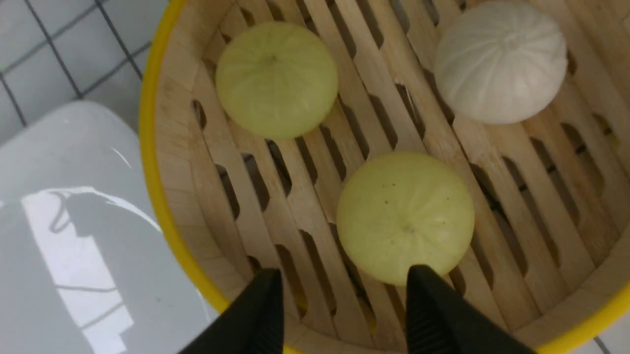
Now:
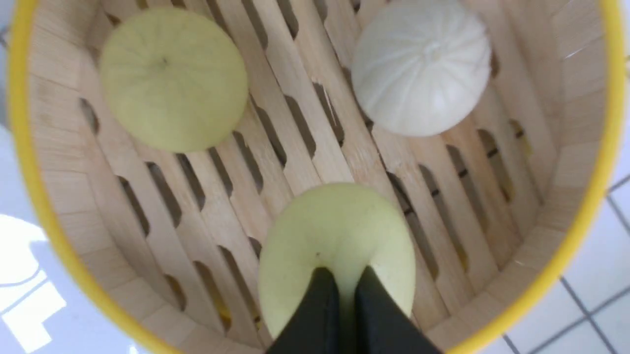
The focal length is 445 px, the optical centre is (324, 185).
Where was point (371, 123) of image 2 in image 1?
[452, 117]
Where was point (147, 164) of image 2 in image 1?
[243, 156]
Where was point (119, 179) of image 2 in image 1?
[216, 166]
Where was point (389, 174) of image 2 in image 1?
[471, 165]
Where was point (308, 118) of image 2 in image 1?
[390, 112]
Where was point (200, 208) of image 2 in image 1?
[286, 194]
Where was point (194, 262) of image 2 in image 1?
[276, 246]
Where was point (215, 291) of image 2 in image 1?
[296, 276]
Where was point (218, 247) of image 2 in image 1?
[300, 231]
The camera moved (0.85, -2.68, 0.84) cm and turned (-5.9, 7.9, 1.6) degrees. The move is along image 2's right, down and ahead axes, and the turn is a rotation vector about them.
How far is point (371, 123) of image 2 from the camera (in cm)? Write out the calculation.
Match in image 1: (452, 117)
Lens distortion: small
Without the rotation = (452, 117) rotated by (5.9, -7.9, -1.6) degrees = (387, 69)
Parallax in y = 69 - 123 = -54 px
Pixels from centre = 69 - 185 = -116 px
Depth = (focal length · move down - pixels from centre · move ahead) / parallax = (445 · (-2.68) - (-116) · 0.84) / (-54) = (-1192.6 - (-97.44)) / (-54) = -1095.16 / (-54) = 20.3 cm
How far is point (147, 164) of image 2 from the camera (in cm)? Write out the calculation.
Match in image 1: (243, 156)
Lens distortion: small
Without the rotation = (243, 156) rotated by (5.9, -7.9, -1.6) degrees = (175, 111)
Parallax in y = 111 - 164 = -53 px
Pixels from centre = 111 - 185 = -74 px
Depth = (focal length · move down - pixels from centre · move ahead) / parallax = (445 · (-2.68) - (-74) · 0.84) / (-53) = (-1192.6 - (-62.16)) / (-53) = -1130.44 / (-53) = 21.3 cm
